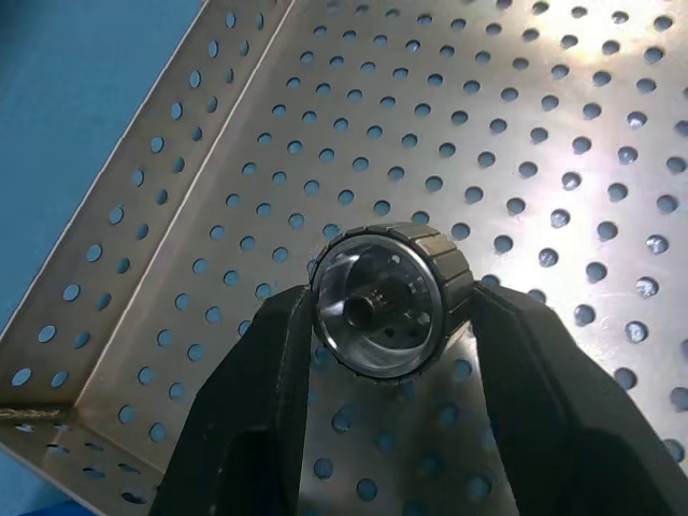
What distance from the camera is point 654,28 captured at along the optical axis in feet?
0.51

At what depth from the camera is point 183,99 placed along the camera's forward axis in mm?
157

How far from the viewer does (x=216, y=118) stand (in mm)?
176

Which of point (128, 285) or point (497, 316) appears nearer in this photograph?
point (497, 316)

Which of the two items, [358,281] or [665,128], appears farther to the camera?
[665,128]

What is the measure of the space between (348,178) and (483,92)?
6.1cm

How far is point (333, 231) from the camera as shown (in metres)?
0.16

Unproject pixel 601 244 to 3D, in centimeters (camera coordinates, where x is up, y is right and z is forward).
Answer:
(0.5, 8.3, 13.5)

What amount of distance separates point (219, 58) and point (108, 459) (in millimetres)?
151

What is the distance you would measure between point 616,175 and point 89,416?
205 millimetres

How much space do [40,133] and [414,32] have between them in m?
0.18

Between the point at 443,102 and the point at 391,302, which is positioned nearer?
the point at 391,302

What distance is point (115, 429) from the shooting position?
0.15 m

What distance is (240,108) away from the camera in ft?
0.60

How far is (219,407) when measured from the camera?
0.07m

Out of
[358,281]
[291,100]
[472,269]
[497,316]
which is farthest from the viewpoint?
[291,100]

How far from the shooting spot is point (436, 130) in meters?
0.16

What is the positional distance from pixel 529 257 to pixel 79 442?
160 millimetres

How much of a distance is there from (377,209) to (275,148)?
0.05 metres

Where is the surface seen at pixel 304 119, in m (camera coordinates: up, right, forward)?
(0.059, -0.017, 0.176)

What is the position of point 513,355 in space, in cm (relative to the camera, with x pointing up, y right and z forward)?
(-1.8, 3.2, 7.9)

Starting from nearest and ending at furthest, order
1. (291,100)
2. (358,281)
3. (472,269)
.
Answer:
(358,281) → (472,269) → (291,100)

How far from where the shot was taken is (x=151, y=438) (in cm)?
14.8
